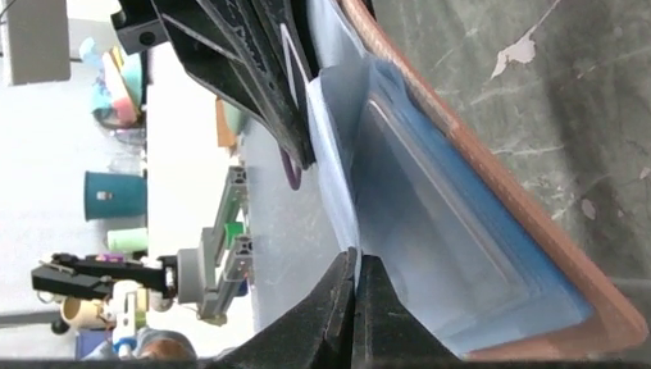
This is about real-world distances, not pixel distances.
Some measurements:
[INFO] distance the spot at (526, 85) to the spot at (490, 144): 3.7 centimeters.
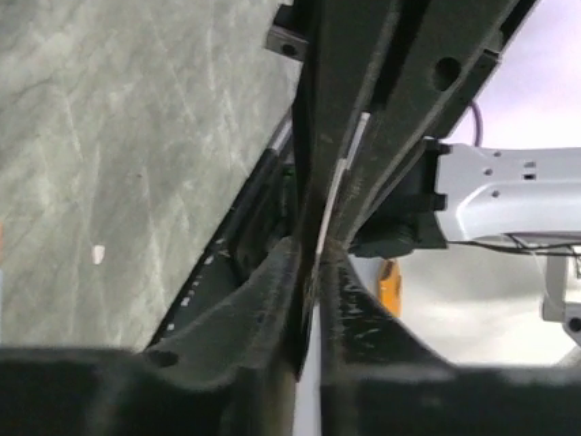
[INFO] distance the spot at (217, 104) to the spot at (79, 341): 18.9 centimeters.
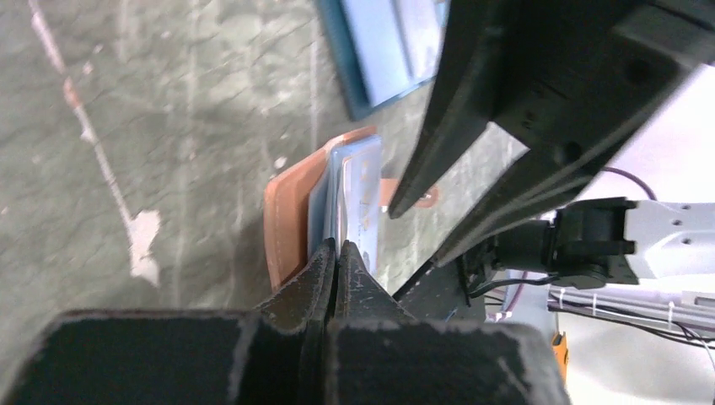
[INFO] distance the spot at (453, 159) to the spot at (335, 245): 8.7 centimeters.
